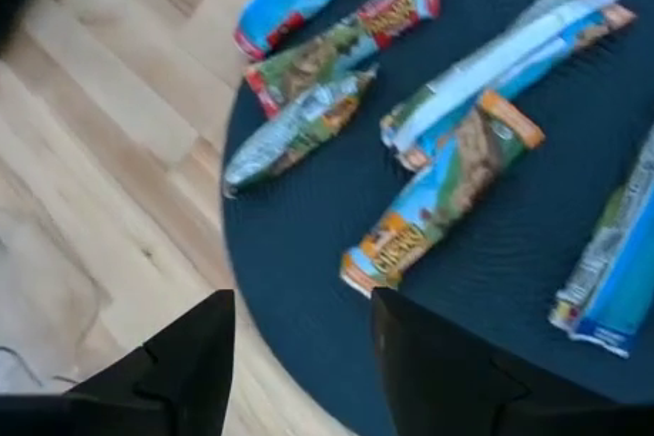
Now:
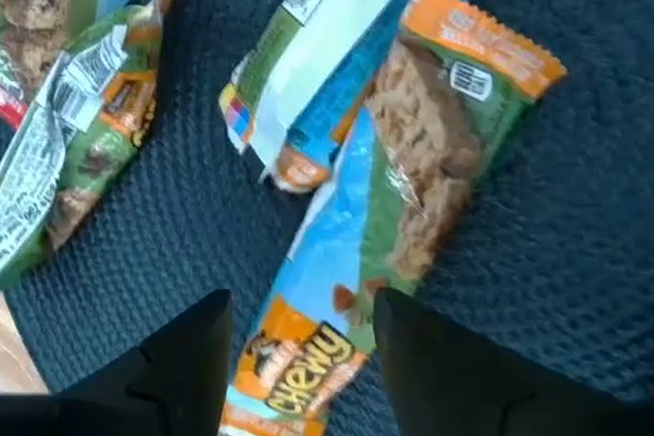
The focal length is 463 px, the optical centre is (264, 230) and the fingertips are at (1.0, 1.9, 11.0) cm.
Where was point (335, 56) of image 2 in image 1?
[445, 109]
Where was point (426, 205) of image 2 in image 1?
[472, 178]
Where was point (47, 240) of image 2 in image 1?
[272, 170]
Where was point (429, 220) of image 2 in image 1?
[472, 184]
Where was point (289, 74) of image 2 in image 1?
[423, 114]
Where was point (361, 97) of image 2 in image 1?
[453, 128]
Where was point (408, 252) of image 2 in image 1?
[460, 196]
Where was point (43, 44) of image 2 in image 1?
[304, 79]
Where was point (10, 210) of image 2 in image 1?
[260, 149]
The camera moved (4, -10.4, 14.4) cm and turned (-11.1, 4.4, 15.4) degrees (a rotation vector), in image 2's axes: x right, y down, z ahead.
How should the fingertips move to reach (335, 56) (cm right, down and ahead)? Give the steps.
Match in image 1: (445, 109)
Lens distortion: small
Corrected for the turn = (445, 109) rotated by (11.1, -4.4, -15.4) degrees = (366, -31)
Parallax in y = -31 − 56 = -87 px
Pixels from centre = -31 − 230 = -261 px
Depth = (focal length × move down − pixels from centre × move ahead) ÷ parallax = (463 × (-10.4) − (-261) × 14.4) ÷ (-87) = (-4815.2 − (-3758.4)) ÷ (-87) = -1056.8 ÷ (-87) = 12.1 cm
Right of the camera = (x − centre x) × depth ÷ focal length = (335 − 264) × 12.1 ÷ 463 = 1.9 cm
Down from the camera = (y − centre y) × depth ÷ focal length = (56 − 230) × 12.1 ÷ 463 = -4.5 cm
From the fingertips = (right, down, depth) − fingertips = (1.9, -4.5, 12.1) − (1.0, 1.9, 11.0) = (0.9, -6.4, 1.1) cm
Between the fingers? no
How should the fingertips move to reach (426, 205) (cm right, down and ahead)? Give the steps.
Match in image 1: (472, 178)
Lens distortion: small
Corrected for the turn = (472, 178) rotated by (11.1, -4.4, -15.4) degrees = (407, 37)
Parallax in y = 37 − 205 = -168 px
Pixels from centre = 37 − 230 = -193 px
Depth = (focal length × move down − pixels from centre × move ahead) ÷ parallax = (463 × (-10.4) − (-193) × 14.4) ÷ (-168) = (-4815.2 − (-2779.2)) ÷ (-168) = -2036 ÷ (-168) = 12.1 cm
Right of the camera = (x − centre x) × depth ÷ focal length = (426 − 264) × 12.1 ÷ 463 = 4.2 cm
Down from the camera = (y − centre y) × depth ÷ focal length = (205 − 230) × 12.1 ÷ 463 = -0.7 cm
From the fingertips = (right, down, depth) − fingertips = (4.2, -0.7, 12.1) − (1.0, 1.9, 11.0) = (3.2, -2.6, 1.1) cm
Between the fingers? no
